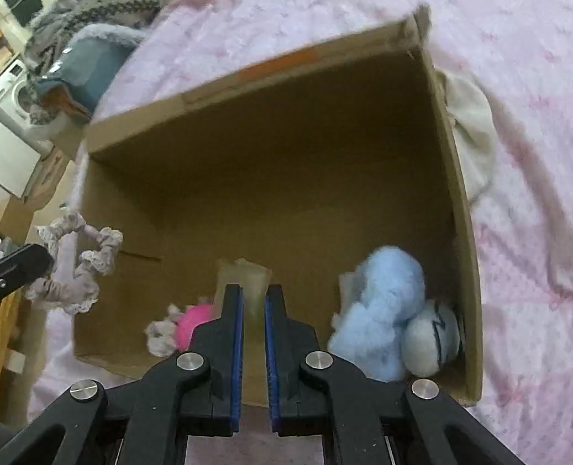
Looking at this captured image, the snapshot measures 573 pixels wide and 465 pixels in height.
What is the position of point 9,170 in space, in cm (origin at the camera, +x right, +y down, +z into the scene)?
(-217.2, -45.4, 199.4)

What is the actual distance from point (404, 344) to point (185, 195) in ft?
0.868

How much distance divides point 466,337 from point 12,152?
303.3cm

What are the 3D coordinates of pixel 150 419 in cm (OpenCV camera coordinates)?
(-2.7, 3.9, 5.8)

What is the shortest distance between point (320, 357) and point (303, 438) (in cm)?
17.9

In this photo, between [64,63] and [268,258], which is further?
[64,63]

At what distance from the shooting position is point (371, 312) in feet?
0.507

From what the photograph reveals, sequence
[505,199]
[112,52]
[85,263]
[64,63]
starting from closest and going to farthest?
[85,263] < [505,199] < [64,63] < [112,52]

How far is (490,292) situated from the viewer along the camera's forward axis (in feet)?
0.719

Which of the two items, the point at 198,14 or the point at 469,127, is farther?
the point at 198,14

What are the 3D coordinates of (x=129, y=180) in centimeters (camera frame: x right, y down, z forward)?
(-15.6, -5.1, 30.9)

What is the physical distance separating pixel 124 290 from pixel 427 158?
288 millimetres

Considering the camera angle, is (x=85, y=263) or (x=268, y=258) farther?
(x=268, y=258)

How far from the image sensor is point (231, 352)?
0.087 m

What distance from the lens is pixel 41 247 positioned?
6.62 inches

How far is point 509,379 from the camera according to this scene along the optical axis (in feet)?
0.574

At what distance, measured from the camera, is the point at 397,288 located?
158mm

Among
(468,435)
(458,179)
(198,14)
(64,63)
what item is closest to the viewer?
(468,435)

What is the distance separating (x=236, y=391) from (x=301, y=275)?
19.7 cm

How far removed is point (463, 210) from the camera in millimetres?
141

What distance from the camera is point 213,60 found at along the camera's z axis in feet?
1.844

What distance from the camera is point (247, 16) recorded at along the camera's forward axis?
63.7 centimetres

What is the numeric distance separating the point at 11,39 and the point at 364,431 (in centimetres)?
353.4
